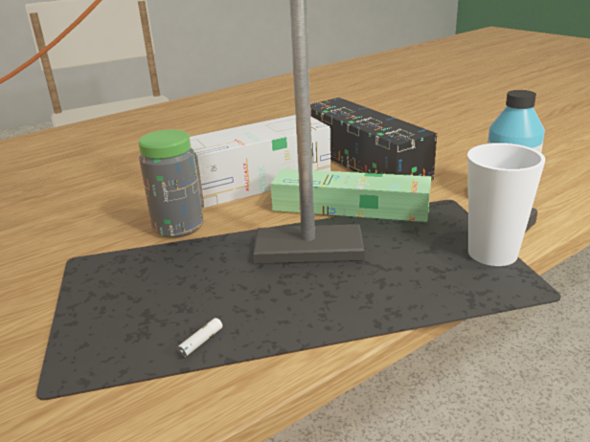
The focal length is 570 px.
Can you tell how far the cup at [500, 200] is from the camera, in centimeters?
52.8
What distance separates the box at [375, 140] from the camera, in centimeters?
73.1
Say the depth of pixel [474, 224]. In centimeters, please.
56.1
Quick check: how far is the cup at [500, 200] from the box at [375, 140], in centimeters?
23.6
